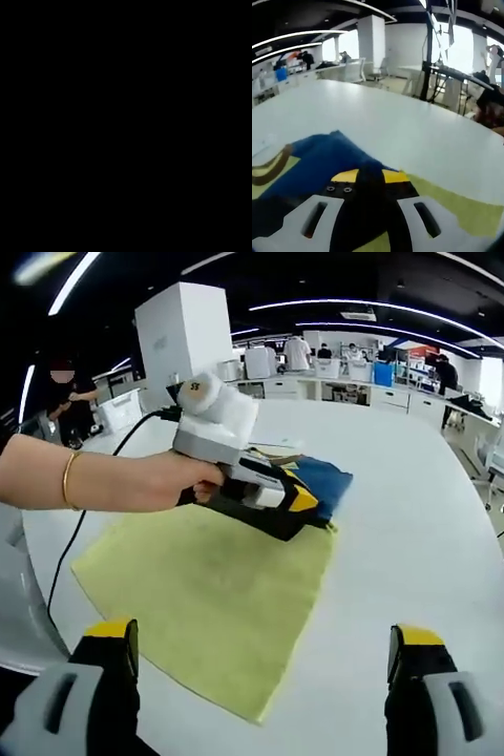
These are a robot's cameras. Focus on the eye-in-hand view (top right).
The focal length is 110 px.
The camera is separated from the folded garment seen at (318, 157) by 16cm.
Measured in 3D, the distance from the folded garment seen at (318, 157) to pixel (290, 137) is 11cm.
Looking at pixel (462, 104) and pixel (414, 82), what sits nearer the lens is pixel (414, 82).
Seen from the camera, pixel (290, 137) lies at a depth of 20cm.
